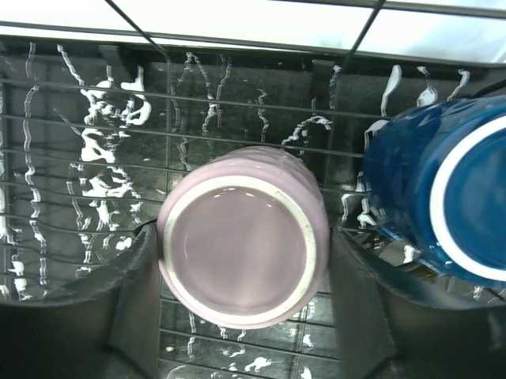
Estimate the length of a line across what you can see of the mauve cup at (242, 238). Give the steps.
Physical span ≈ 6.7 cm
Edge pixels: (158, 243), (329, 233)
Span in the image = √((329 - 158)² + (243 - 233)²) = 171 px
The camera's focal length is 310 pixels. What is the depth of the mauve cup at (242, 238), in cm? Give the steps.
Depth = focal length · physical span / span in the image = 310 · 6.7 / 171 = 12.1 cm
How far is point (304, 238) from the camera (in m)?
0.117
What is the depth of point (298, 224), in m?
0.117
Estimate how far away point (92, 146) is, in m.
0.253
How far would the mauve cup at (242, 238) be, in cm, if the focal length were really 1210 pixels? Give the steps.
Depth = focal length · physical span / span in the image = 1210 · 6.7 / 171 = 47.4 cm
